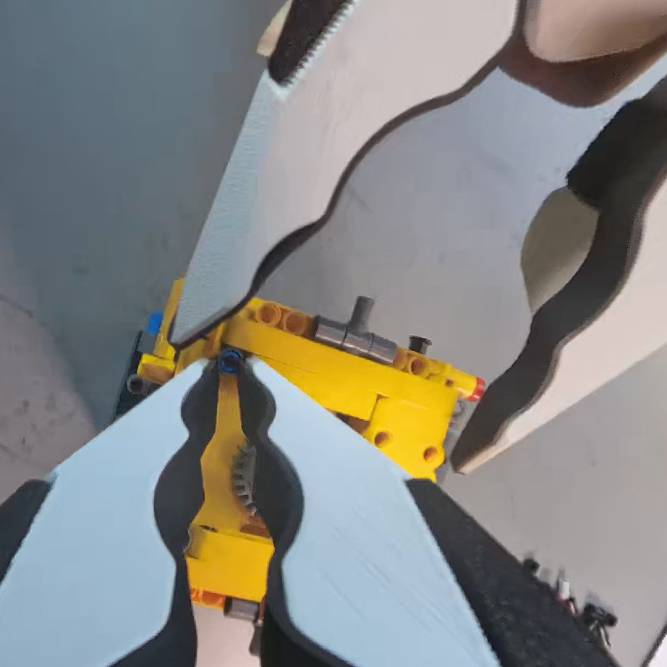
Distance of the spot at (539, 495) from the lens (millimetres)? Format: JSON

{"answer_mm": 316}

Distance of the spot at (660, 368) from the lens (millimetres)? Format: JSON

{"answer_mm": 331}

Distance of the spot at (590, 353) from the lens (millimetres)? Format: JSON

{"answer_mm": 144}

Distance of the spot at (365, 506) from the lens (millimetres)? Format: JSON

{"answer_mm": 89}

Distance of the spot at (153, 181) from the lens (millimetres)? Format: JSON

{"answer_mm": 236}

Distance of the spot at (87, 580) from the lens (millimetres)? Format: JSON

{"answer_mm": 68}

